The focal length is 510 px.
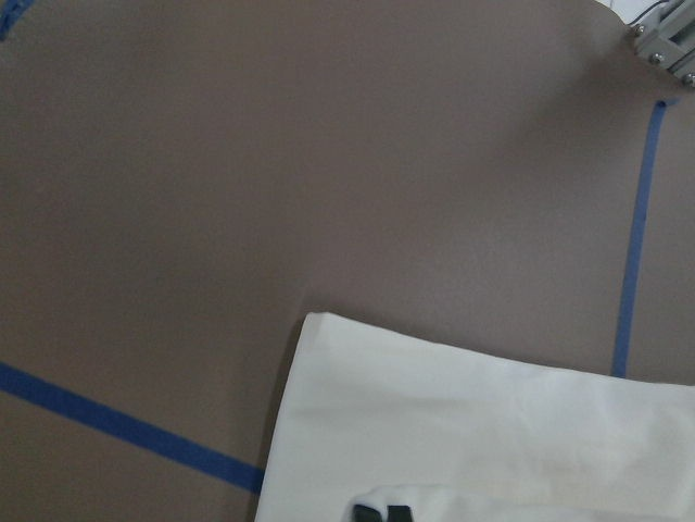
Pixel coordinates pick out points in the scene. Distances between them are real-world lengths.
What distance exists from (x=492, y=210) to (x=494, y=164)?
34 mm

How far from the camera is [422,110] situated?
0.33 metres

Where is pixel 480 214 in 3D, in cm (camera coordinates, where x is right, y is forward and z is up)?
(8.2, 31.5, 3.1)

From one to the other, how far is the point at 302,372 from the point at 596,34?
1.152ft

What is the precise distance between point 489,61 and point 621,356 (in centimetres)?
21.6

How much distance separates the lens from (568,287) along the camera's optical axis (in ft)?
1.04

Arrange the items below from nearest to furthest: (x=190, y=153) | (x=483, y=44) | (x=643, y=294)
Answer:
(x=190, y=153) → (x=643, y=294) → (x=483, y=44)

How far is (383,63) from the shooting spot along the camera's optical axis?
330 millimetres

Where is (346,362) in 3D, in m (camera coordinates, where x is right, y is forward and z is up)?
(-0.001, 0.261, -0.051)

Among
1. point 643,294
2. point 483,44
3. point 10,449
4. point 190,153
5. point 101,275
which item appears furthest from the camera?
point 483,44

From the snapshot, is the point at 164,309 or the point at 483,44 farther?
the point at 483,44

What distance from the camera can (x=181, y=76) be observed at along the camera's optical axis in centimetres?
28.7

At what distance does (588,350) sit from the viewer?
1.003 feet

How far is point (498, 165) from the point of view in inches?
13.02

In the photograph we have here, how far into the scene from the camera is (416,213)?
0.990 feet

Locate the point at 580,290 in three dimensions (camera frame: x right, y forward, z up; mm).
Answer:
(147, 319, -17)

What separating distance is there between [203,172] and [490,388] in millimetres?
197

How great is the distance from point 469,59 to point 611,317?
0.20m

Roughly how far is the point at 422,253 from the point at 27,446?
21.4cm

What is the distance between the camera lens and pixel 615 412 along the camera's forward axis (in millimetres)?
297

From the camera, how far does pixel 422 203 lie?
306 mm

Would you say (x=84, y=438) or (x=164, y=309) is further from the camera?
(x=164, y=309)
